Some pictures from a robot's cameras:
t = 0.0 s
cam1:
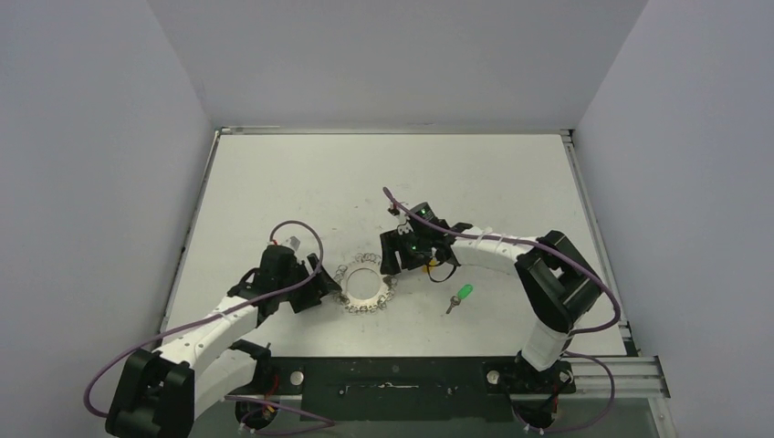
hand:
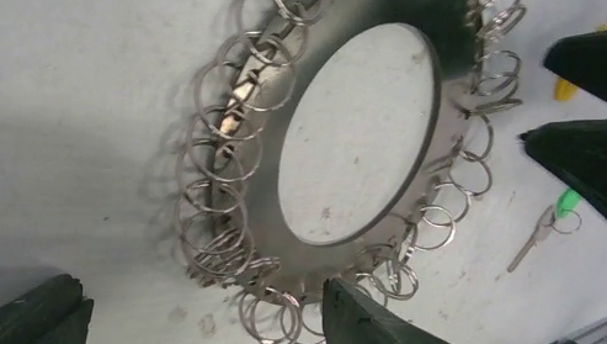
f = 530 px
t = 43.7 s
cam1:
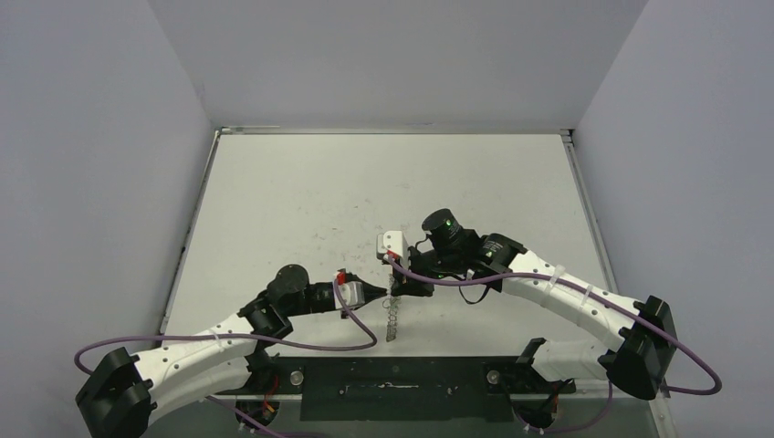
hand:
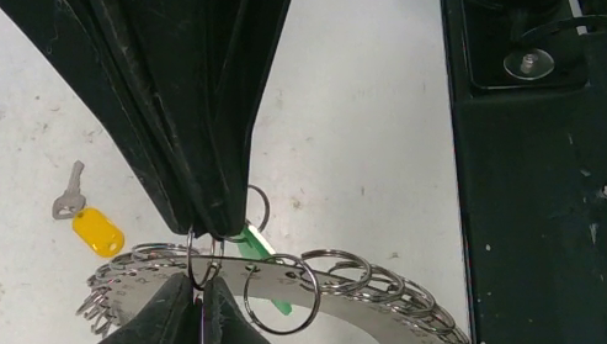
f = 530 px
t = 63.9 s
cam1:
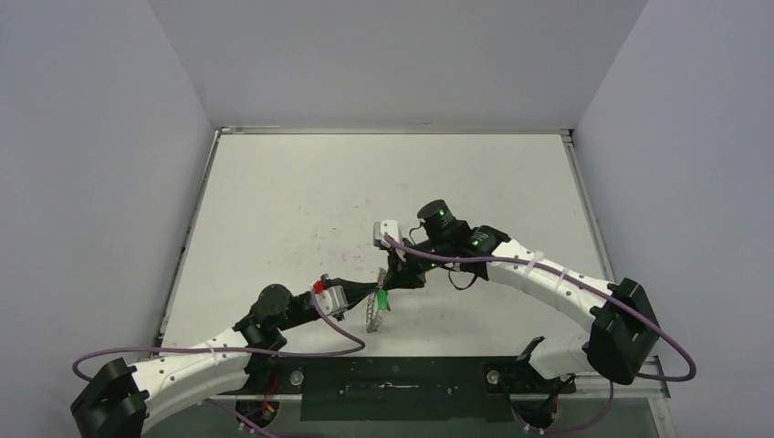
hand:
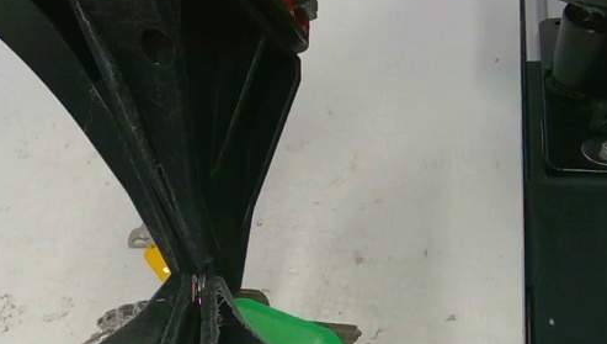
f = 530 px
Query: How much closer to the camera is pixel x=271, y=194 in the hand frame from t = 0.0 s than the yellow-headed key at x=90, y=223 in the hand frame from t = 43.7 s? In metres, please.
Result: 0.172 m
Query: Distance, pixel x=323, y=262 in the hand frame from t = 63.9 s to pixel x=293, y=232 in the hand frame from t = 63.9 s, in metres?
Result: approx. 0.036 m
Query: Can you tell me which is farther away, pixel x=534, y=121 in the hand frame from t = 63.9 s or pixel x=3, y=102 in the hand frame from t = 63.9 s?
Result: pixel x=3, y=102 in the hand frame from t = 63.9 s
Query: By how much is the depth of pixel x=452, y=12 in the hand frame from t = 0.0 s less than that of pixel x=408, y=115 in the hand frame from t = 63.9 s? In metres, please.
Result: 0.257 m
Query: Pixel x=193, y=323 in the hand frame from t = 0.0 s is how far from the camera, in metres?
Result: approx. 0.181 m
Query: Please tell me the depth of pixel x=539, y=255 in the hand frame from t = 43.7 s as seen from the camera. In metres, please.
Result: approx. 0.313 m
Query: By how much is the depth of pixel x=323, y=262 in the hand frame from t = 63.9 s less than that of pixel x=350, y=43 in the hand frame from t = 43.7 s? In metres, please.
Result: 0.074 m
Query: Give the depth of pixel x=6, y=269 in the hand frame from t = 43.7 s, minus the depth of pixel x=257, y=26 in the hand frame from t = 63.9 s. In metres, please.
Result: 0.187 m
